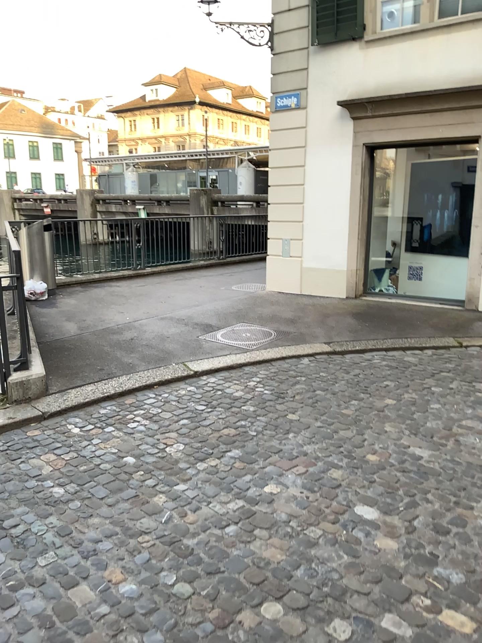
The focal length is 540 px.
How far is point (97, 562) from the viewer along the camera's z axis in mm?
2393

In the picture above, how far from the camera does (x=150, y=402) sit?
436cm

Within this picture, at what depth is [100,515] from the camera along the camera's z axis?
2.77m

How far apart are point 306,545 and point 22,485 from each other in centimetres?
170

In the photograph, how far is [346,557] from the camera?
233cm

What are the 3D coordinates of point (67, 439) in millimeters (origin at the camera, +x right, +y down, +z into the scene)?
(-1208, 831, 3713)

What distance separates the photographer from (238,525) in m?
2.62

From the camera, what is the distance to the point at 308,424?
3.77m

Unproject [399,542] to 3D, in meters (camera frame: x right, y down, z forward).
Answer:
(0.71, 1.01, 2.42)

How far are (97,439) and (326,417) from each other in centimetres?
162

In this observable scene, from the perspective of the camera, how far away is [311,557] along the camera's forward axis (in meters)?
2.35

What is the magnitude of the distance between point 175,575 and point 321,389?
94.8 inches

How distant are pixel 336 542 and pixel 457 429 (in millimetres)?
1525

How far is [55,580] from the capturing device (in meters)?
2.29

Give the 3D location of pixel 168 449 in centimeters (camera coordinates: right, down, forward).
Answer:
(-48, 85, 350)

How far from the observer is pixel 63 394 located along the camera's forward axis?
4.51 meters
